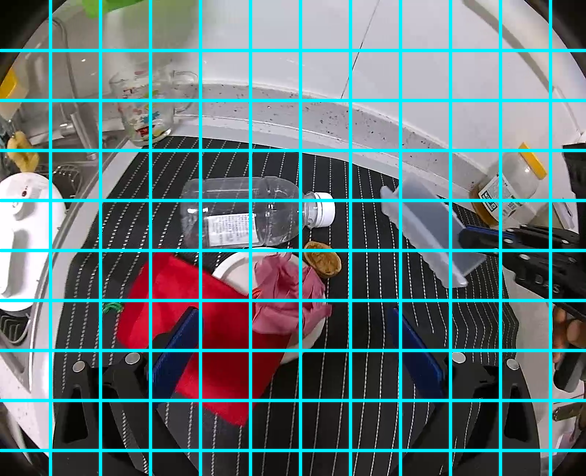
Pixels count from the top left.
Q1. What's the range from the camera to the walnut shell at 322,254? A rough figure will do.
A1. about 20 centimeters

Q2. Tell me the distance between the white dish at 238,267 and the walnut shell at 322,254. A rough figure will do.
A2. about 7 centimeters

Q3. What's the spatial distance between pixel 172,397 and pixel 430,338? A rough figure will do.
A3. about 18 centimeters

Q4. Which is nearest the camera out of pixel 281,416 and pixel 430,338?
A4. pixel 430,338

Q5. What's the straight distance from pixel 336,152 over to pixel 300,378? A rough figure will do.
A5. about 28 centimeters

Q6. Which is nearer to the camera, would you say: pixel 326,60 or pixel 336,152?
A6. pixel 326,60

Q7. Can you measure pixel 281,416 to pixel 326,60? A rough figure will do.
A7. about 38 centimeters

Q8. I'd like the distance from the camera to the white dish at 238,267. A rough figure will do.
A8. about 17 centimeters

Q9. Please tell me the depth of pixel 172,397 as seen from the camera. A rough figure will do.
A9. about 13 centimeters

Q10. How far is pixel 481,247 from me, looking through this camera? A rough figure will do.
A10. about 13 centimeters

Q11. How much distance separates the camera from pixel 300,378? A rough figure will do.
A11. about 16 centimeters

